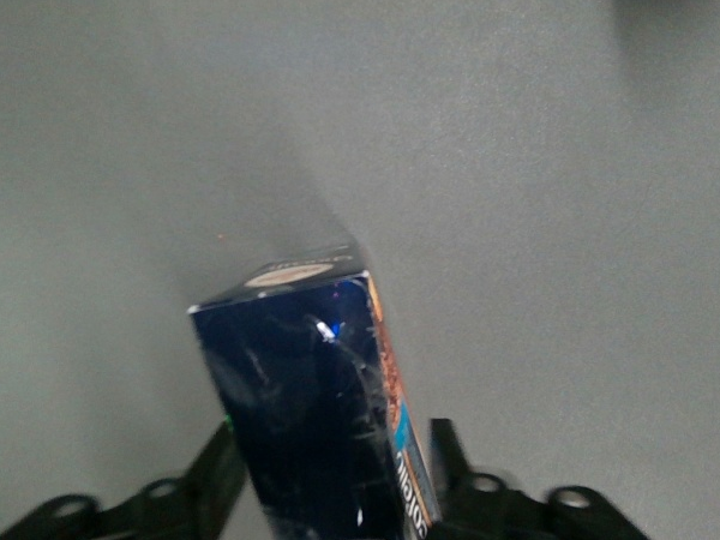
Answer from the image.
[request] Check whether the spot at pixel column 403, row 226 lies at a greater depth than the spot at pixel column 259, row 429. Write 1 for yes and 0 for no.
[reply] 1
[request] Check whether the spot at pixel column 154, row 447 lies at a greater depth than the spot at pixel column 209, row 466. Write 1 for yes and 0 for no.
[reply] 1
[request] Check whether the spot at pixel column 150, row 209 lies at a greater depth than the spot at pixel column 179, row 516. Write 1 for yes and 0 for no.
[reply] 1
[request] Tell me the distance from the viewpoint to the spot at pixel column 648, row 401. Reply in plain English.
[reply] The spot at pixel column 648, row 401 lies at roughly 21.4 centimeters from the camera.
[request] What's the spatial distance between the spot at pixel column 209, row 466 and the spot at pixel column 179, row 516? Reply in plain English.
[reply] Measured point to point, the spot at pixel column 209, row 466 and the spot at pixel column 179, row 516 are 1.7 centimeters apart.
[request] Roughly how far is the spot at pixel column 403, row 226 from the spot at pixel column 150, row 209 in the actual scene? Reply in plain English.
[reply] The 3D distance between the spot at pixel column 403, row 226 and the spot at pixel column 150, row 209 comes to 10.9 centimeters.
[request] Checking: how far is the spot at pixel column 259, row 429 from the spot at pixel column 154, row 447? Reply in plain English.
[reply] A straight line from the spot at pixel column 259, row 429 to the spot at pixel column 154, row 447 would be 13.0 centimeters long.
